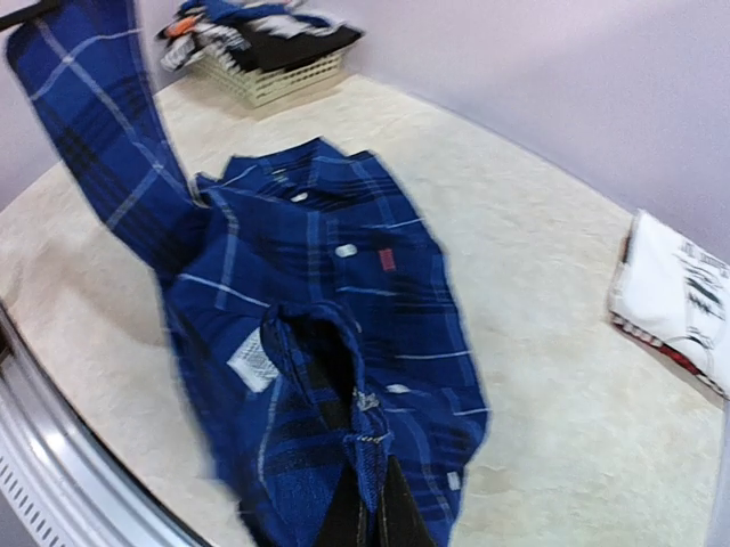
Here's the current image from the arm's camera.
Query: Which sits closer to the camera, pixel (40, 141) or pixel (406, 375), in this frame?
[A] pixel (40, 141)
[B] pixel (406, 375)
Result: [B] pixel (406, 375)
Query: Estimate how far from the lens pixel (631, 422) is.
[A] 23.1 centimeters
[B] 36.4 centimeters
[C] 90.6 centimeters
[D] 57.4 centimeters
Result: [B] 36.4 centimeters
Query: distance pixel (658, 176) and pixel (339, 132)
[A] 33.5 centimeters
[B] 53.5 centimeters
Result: [B] 53.5 centimeters
